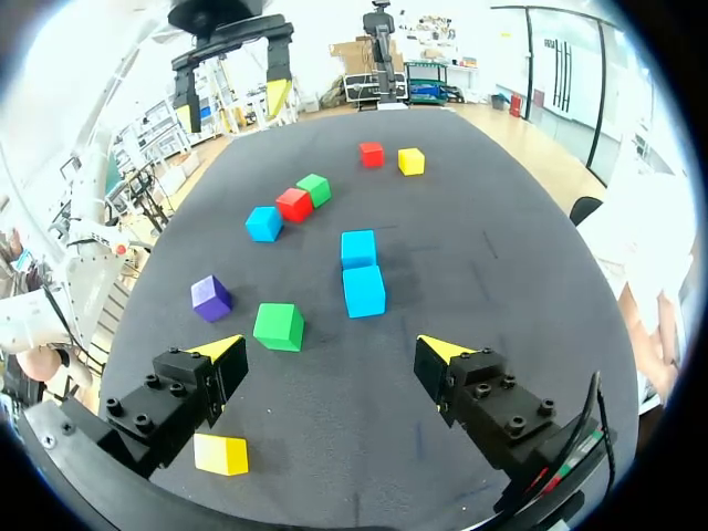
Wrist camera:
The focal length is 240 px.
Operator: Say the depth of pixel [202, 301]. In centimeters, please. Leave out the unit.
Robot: 18.8
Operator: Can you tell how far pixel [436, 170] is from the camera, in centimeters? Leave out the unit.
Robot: 32.1
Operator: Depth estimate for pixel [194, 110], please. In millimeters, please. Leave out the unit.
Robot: 176
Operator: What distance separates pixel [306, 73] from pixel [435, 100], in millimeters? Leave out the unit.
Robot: 2152
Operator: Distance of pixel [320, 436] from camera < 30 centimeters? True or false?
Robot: true
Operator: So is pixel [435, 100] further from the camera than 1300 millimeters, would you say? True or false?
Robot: true
